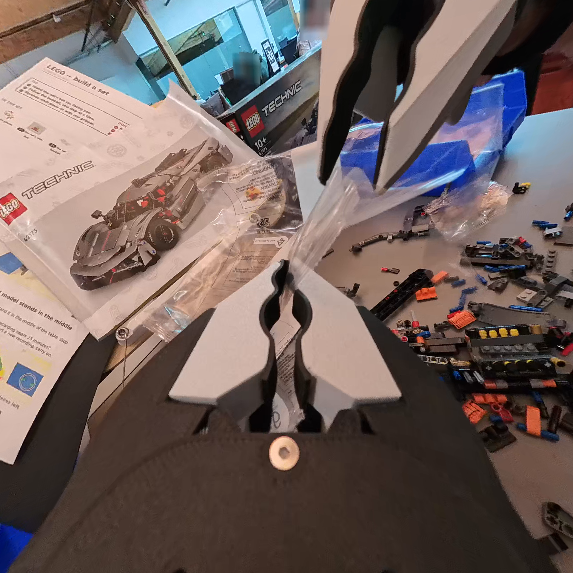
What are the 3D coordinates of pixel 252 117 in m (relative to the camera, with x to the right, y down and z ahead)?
(-0.062, -0.305, 0.434)

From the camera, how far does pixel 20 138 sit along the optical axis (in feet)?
0.969

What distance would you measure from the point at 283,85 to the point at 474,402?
0.574m

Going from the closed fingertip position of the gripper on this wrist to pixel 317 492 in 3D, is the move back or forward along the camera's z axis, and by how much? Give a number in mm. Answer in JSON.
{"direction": "back", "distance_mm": 108}

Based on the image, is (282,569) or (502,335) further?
(502,335)

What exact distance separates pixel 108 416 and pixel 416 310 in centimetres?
33.6

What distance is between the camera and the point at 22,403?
24.4 centimetres

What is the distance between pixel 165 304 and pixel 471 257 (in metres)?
0.395

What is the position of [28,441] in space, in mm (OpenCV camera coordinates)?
(-263, 158, 245)

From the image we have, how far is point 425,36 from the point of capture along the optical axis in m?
0.086

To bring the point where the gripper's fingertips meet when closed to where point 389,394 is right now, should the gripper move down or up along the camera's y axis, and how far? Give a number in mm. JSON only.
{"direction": "down", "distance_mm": 44}

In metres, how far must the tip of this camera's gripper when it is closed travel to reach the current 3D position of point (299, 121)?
0.486

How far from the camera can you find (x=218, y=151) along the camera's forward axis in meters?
0.309

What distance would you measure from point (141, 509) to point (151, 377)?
0.032 meters

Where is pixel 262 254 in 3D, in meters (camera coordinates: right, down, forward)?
(-0.027, -0.037, 0.278)

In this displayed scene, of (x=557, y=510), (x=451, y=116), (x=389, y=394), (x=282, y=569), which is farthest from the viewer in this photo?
(x=557, y=510)

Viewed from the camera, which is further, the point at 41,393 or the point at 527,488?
the point at 41,393

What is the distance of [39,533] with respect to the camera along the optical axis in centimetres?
4.2

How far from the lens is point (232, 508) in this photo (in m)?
0.042

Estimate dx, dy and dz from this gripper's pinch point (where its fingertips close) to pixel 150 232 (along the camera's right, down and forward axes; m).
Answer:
(-0.153, -0.045, 0.119)

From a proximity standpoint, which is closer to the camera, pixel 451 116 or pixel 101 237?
pixel 451 116

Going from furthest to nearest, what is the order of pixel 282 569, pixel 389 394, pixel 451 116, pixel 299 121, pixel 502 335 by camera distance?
pixel 299 121 > pixel 502 335 > pixel 451 116 > pixel 389 394 > pixel 282 569

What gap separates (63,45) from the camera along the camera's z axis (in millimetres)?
4617

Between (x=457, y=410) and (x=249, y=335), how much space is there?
0.062 metres

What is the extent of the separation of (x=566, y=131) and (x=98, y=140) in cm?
71.7

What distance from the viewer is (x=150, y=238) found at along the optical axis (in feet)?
0.881

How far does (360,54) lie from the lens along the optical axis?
104mm
